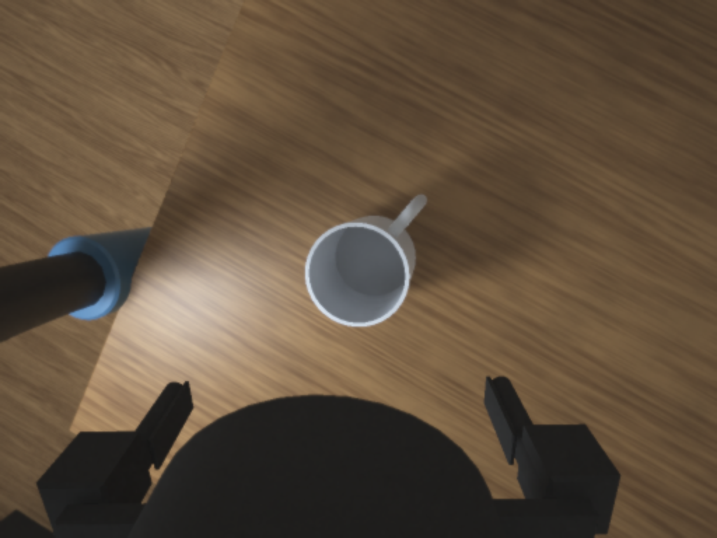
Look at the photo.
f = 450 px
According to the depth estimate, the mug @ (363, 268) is forty-three centimetres from the camera.
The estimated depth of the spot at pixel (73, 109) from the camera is one hundred forty centimetres.
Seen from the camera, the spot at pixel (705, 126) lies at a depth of thirty-six centimetres.
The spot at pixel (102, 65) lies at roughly one hundred thirty-six centimetres from the camera.
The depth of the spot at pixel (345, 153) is forty-two centimetres.
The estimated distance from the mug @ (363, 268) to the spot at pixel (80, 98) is one hundred forty centimetres.
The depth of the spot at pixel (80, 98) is one hundred thirty-nine centimetres.
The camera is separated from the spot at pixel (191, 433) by fifty centimetres.
